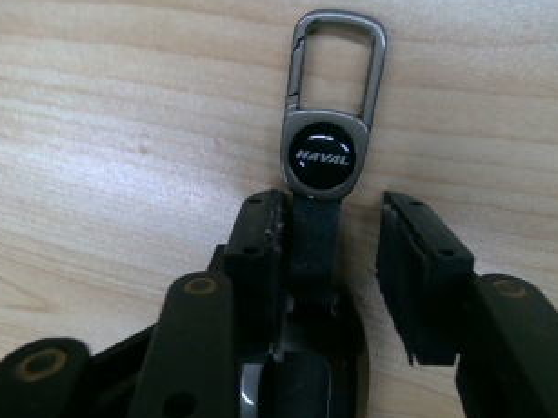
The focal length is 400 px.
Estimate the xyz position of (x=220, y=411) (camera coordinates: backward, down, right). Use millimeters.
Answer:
(-47, 24, -7)

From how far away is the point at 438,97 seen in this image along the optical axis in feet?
0.31

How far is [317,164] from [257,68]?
32 millimetres

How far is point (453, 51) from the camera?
9.0cm

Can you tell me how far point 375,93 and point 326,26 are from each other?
19 mm

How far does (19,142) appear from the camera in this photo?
109 mm

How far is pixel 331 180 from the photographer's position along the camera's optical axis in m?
0.08

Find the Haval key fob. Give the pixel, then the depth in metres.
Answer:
(324, 157), 0.081 metres

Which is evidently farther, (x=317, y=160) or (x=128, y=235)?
(x=128, y=235)

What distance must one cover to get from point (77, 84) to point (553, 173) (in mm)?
123

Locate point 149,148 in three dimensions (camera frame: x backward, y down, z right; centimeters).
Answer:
(-10.6, -1.6, -3.4)

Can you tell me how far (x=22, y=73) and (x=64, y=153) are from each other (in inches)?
0.85

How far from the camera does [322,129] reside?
3.15 inches

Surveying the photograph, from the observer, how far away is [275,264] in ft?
0.24

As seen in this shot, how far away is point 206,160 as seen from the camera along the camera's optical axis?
105mm

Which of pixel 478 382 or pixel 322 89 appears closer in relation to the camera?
pixel 478 382

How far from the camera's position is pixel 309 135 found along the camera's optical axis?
0.264 ft

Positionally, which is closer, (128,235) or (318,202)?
(318,202)
